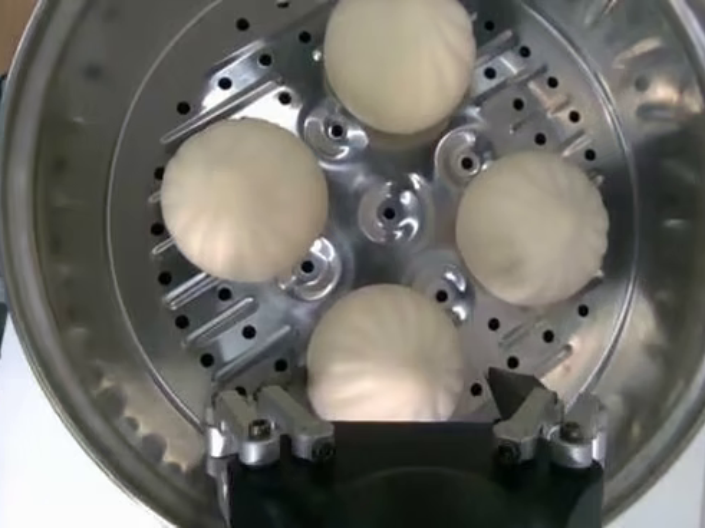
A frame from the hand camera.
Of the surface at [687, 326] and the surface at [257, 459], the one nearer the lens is the surface at [257, 459].
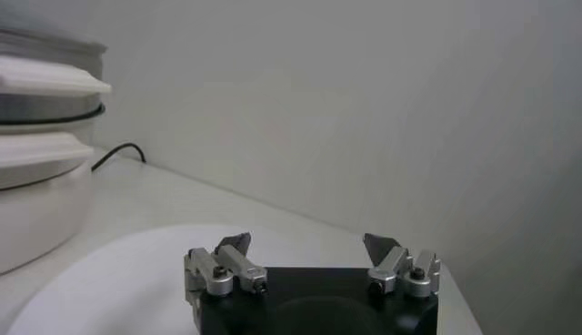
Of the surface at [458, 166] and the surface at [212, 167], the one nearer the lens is the surface at [458, 166].
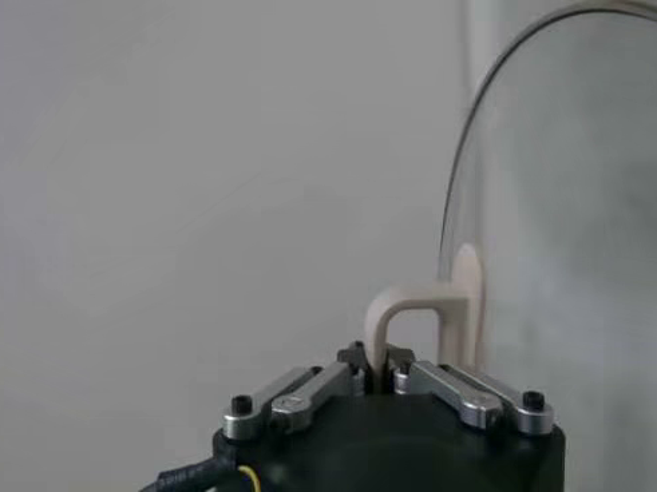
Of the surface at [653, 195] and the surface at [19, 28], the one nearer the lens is the surface at [653, 195].
